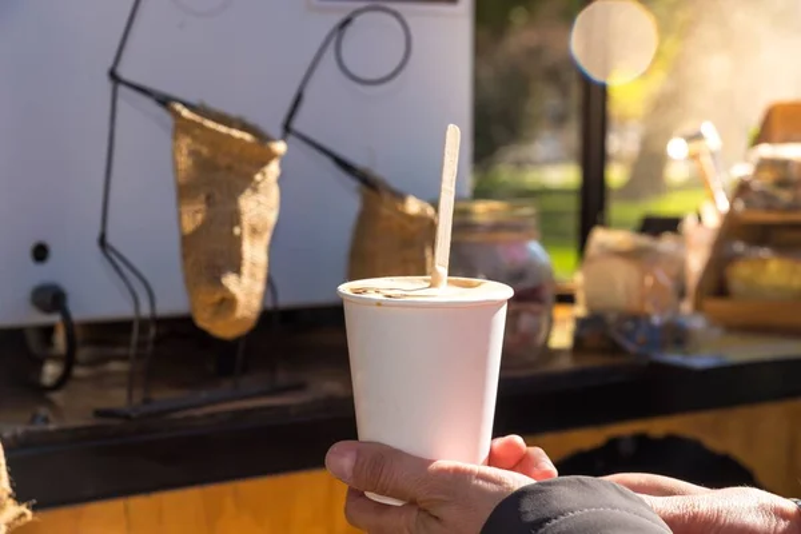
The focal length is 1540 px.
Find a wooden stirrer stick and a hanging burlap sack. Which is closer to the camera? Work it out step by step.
Wooden stirrer stick: pixel (446, 206), depth ~ 85.3 cm
Hanging burlap sack: pixel (226, 215), depth ~ 112.7 cm
Depths: 85.3 < 112.7
Closer: wooden stirrer stick
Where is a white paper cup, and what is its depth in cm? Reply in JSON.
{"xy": [426, 367], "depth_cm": 85.1}
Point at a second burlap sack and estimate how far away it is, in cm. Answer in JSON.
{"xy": [391, 235], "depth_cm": 125.0}
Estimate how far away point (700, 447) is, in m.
1.39
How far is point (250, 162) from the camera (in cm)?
114.2
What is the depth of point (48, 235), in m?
1.27
